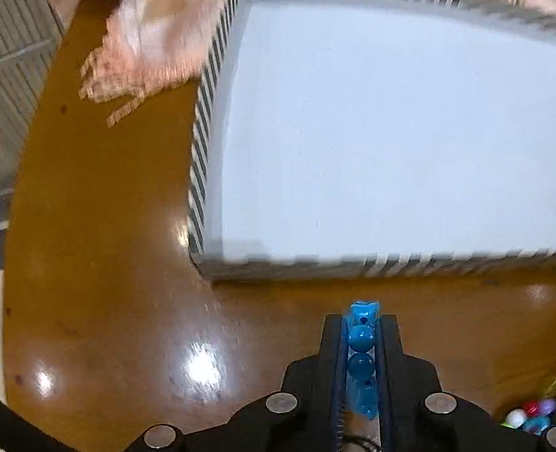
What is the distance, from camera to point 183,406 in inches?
7.02

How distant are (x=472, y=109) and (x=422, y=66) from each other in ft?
0.160

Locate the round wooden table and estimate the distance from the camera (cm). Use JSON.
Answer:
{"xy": [107, 309], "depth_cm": 19.9}

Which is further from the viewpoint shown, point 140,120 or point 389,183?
point 140,120

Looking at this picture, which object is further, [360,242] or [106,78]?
[106,78]

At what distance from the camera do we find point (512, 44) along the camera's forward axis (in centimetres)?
27.4

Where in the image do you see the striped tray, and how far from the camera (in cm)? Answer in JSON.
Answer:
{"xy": [299, 266], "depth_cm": 18.0}

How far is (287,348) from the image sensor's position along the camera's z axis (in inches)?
7.42

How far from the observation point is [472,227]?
20.7cm

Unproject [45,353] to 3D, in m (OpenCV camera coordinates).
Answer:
(-0.138, 0.070, 0.189)

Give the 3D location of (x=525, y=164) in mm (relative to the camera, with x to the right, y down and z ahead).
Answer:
(165, -43, 225)

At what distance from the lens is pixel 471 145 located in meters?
0.230

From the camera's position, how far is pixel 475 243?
203mm

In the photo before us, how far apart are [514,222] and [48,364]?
290 mm

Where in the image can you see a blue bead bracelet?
(362, 358)

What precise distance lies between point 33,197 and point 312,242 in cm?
19.0

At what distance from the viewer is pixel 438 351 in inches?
7.22

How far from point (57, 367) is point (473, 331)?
0.232 m

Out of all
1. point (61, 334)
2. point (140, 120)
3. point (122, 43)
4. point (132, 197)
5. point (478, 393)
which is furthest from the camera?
point (122, 43)

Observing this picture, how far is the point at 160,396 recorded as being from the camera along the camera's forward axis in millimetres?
180
